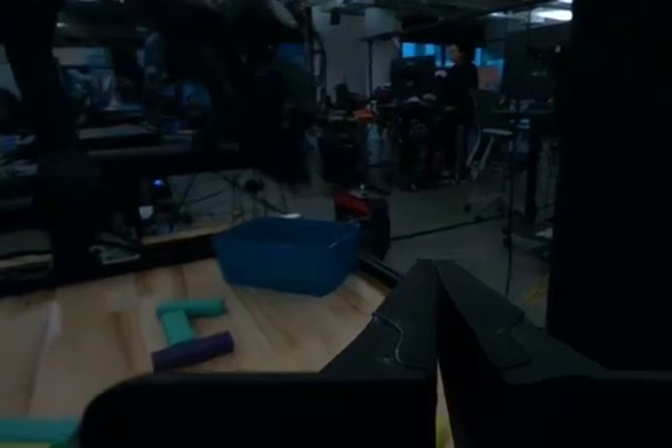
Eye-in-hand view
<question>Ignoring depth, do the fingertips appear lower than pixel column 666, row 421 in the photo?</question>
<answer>No.</answer>
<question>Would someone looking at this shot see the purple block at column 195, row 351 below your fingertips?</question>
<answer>Yes.</answer>
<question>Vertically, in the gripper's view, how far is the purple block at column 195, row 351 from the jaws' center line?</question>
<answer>About 0.240 meters down.</answer>
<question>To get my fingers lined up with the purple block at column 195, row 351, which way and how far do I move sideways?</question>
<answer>0.211 meters to the left, more or less.</answer>
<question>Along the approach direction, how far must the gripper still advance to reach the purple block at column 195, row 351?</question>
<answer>It's 0.269 meters.</answer>
